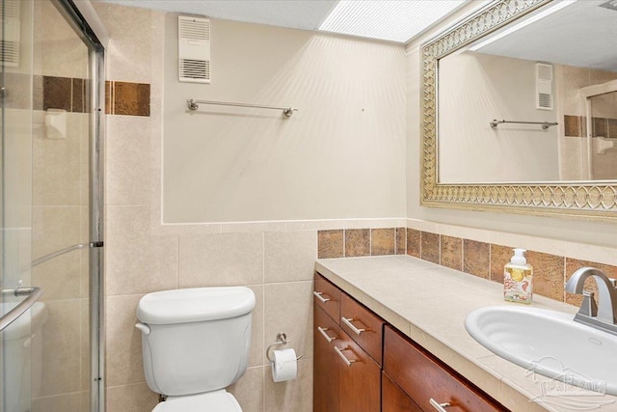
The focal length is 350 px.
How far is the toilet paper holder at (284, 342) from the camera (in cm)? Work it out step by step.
Endpoints: (265, 356), (302, 356)
True span ≈ 18.4 cm
Span in pixels = 302 - 265 = 37 px
Depth = focal length · true span / span in pixels = 350 · 18.4 / 37 = 174.1 cm
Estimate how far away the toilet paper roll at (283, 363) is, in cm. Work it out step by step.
Endpoints: (284, 348), (284, 381)
True span ≈ 15.4 cm
Span in pixels = 381 - 348 = 33 px
Depth = focal length · true span / span in pixels = 350 · 15.4 / 33 = 163.3 cm
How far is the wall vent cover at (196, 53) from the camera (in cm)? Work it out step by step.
Endpoints: (194, 16), (194, 82)
True span ≈ 30.7 cm
Span in pixels = 82 - 16 = 66 px
Depth = focal length · true span / span in pixels = 350 · 30.7 / 66 = 162.8 cm
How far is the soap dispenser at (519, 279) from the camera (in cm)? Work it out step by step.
Endpoints: (518, 248), (517, 303)
True span ≈ 17.9 cm
Span in pixels = √((518 - 517)² + (303 - 248)²) = 55 px
Depth = focal length · true span / span in pixels = 350 · 17.9 / 55 = 113.9 cm
